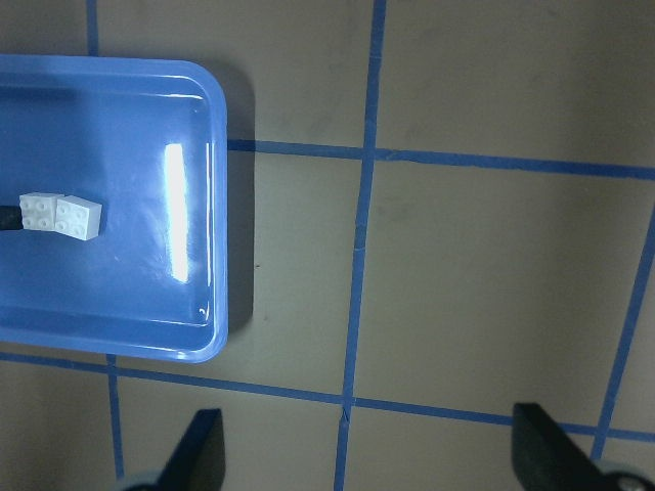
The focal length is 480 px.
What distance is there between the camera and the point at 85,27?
40.5 cm

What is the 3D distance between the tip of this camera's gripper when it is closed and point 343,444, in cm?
35.0

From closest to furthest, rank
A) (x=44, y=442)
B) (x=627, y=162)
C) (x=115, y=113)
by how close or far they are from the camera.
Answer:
1. (x=627, y=162)
2. (x=115, y=113)
3. (x=44, y=442)

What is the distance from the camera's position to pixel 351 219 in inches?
16.45

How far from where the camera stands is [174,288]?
0.458 m

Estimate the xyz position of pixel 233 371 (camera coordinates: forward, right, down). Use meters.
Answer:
(0.475, -0.095, 0.126)

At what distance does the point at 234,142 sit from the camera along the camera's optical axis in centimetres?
41.3

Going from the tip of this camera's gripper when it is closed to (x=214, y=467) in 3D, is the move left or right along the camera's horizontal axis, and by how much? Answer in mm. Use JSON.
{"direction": "left", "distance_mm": 44}

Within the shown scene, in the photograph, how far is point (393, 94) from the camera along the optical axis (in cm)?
38.6

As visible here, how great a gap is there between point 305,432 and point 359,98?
1.072 ft

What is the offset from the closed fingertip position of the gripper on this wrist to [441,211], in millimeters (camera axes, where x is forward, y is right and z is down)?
(245, 84, -87)

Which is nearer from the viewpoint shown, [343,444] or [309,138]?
[309,138]

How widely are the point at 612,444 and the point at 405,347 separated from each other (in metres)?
0.213

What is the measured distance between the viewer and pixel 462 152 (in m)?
0.391

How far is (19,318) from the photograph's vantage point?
47.7 centimetres

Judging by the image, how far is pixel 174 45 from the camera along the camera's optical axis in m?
0.399

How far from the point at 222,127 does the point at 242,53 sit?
0.219 feet

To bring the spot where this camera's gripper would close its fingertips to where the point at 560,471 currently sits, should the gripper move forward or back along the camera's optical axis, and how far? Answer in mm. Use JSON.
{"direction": "back", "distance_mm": 47}

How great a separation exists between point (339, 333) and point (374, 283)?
60 millimetres

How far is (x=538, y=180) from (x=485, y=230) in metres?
0.058

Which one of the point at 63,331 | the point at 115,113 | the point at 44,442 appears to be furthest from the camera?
the point at 44,442

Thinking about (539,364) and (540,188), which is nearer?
(540,188)

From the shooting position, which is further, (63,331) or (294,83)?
(63,331)

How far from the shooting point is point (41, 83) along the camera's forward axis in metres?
0.416

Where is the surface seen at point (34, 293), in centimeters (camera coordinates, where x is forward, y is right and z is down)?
(48.2, -30.0, 4.8)

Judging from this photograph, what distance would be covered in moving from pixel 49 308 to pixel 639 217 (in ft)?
1.813

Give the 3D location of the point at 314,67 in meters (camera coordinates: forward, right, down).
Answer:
(0.389, -0.012, -0.146)
